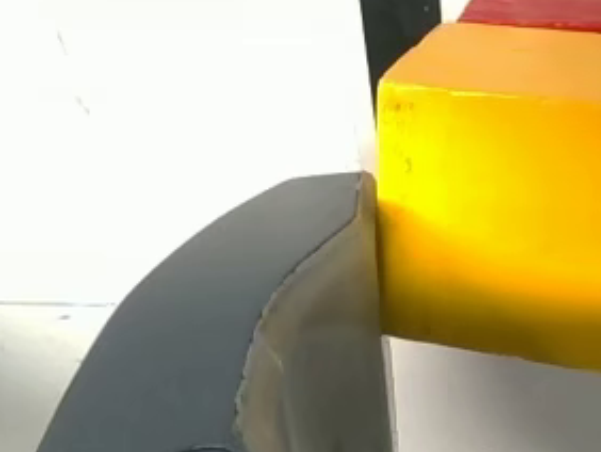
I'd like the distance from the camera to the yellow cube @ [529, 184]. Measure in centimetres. ~10.4 cm
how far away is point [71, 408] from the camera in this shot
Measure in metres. ~0.084 m
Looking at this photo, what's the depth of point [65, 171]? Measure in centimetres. ~23.3 cm
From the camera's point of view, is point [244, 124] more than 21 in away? no
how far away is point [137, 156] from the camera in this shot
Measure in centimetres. ~22.4 cm
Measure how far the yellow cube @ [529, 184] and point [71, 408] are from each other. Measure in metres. ~0.060 m
